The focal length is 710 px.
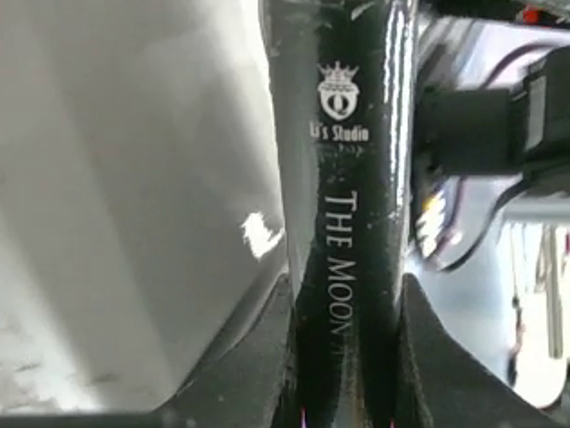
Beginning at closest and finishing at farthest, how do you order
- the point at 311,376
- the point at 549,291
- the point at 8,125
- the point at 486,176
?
the point at 311,376 → the point at 8,125 → the point at 486,176 → the point at 549,291

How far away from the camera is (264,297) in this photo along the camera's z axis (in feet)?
0.947

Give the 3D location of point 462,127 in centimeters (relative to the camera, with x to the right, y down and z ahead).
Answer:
(11.5, -5.6, 44.7)

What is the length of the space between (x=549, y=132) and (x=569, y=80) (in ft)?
0.117

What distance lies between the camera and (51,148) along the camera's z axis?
0.184 m

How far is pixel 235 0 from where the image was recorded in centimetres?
26.5

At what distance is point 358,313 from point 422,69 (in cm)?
41.2

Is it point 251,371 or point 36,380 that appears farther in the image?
point 36,380

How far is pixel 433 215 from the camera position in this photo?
0.504 meters

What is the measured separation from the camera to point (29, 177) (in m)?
0.178

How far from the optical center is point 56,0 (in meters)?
0.184

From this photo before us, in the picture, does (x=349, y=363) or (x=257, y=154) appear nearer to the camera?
(x=349, y=363)

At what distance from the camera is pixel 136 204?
21.5cm

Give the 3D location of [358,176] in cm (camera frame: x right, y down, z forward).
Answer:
(0.9, -0.5, 8.9)

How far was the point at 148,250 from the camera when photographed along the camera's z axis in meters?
0.220

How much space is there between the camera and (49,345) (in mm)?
184

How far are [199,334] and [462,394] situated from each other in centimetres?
17.1

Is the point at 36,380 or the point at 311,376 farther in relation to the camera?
the point at 36,380

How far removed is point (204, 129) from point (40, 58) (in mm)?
75

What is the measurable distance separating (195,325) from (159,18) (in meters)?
0.101

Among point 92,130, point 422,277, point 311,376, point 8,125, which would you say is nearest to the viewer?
point 311,376

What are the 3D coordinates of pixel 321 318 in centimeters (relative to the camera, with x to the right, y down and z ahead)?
(0.6, 1.5, 10.5)
